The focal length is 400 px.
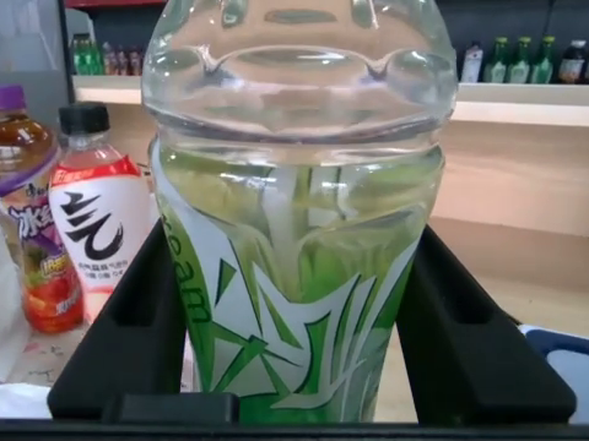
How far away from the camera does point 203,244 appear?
7.7 cm

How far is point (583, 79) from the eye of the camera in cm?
167.7

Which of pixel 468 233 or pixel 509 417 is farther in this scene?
pixel 468 233

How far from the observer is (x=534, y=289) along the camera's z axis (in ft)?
1.42

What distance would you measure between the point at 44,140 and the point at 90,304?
0.13 metres

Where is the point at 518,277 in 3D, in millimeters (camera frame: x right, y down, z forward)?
(240, 62, 453)

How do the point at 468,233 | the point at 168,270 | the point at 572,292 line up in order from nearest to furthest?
the point at 168,270 → the point at 572,292 → the point at 468,233

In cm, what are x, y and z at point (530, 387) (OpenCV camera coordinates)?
(3.9, 2.8, 6.9)

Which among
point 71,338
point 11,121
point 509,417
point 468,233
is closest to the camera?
point 509,417

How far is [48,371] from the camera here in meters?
0.31

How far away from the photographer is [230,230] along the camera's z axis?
0.07m

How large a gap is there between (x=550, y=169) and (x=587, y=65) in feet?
4.93

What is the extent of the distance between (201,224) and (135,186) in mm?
200

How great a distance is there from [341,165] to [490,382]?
0.04 metres

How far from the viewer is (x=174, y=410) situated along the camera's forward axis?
0.06 metres

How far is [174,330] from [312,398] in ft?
0.12

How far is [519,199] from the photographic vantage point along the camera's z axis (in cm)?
54.2

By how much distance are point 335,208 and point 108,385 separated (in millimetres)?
50

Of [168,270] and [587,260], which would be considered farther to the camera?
[587,260]

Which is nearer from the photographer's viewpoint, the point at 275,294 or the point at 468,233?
the point at 275,294

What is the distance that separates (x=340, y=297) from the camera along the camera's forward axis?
0.08 metres

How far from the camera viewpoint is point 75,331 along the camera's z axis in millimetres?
352

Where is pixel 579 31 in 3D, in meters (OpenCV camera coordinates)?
(1.175, -0.787, 1.761)
